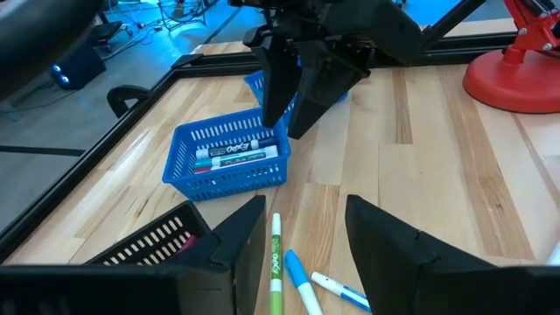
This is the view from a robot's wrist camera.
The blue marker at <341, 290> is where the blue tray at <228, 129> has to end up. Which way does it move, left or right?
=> Right.
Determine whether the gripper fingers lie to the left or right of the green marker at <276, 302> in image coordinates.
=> Right.
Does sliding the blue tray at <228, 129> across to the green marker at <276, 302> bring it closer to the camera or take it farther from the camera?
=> Closer.
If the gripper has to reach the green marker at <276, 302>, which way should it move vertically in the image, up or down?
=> Down.
